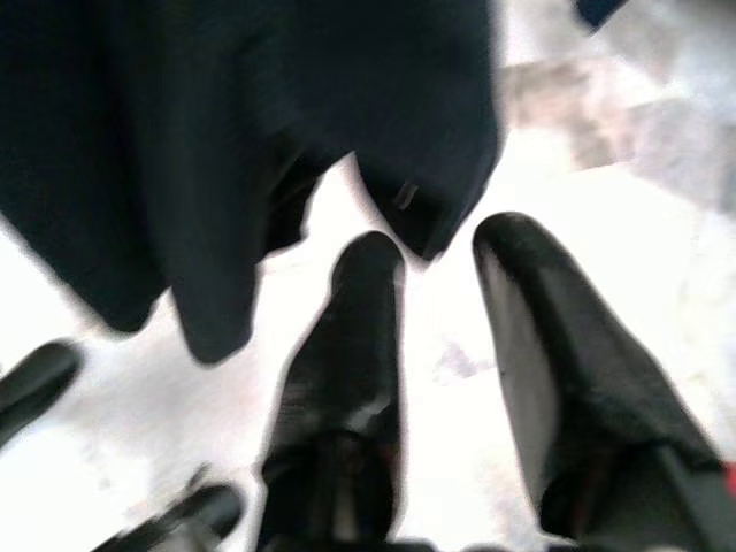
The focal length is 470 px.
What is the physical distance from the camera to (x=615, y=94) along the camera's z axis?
0.875m

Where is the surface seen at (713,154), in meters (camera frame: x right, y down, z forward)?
(0.652, -0.211, 0.877)

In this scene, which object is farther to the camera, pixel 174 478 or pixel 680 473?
pixel 174 478

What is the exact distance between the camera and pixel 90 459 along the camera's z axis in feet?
1.905

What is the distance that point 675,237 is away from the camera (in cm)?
84.7

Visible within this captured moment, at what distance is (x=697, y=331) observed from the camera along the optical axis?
0.820 meters

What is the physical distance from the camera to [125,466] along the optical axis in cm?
58.4

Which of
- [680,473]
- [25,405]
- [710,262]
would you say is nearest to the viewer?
[680,473]

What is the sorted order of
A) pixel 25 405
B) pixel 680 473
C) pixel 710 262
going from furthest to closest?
pixel 710 262 → pixel 25 405 → pixel 680 473

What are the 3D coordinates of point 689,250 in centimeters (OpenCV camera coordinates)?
(58.6, -3.1, 84.6)

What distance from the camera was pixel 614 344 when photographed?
63 mm

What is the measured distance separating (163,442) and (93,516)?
10.8cm

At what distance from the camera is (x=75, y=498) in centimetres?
56.3

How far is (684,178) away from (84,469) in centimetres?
106.8

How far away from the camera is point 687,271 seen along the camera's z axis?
2.752 feet

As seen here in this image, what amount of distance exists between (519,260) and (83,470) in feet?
2.203

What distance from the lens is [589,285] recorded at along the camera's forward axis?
0.239 feet

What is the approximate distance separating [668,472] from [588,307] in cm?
2.3

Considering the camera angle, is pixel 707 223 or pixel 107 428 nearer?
pixel 107 428

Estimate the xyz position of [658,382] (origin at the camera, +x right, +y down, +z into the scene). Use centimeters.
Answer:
(4.0, 1.6, 6.4)

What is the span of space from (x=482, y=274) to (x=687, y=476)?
5.3cm

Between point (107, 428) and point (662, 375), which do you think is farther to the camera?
point (107, 428)
